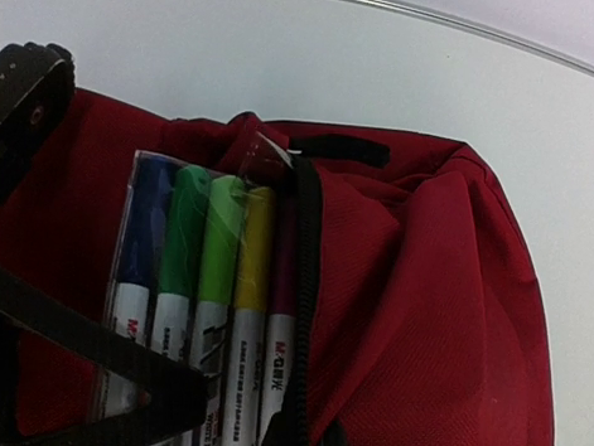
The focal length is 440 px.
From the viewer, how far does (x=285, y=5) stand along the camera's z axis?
43.3cm

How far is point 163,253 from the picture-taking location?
127mm

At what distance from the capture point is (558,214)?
0.359 metres

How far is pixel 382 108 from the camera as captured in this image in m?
0.387

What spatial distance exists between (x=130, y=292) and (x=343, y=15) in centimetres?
41.0

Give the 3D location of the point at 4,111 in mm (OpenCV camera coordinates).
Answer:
(-87, -32, 106)

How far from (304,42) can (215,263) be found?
34.9 cm

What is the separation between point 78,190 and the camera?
0.156m

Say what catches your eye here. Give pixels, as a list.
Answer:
- marker pack (207, 286)

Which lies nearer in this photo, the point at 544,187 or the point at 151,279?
the point at 151,279

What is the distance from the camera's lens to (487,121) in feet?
1.294

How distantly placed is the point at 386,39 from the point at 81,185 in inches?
14.54

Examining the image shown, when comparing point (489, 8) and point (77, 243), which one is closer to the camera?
point (77, 243)

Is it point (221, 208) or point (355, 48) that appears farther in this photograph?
point (355, 48)

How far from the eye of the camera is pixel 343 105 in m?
0.384

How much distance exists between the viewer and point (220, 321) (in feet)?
0.386

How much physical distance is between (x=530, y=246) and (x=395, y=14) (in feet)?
0.959

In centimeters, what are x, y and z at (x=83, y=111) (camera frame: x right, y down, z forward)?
(-9.0, -4.6, 16.5)
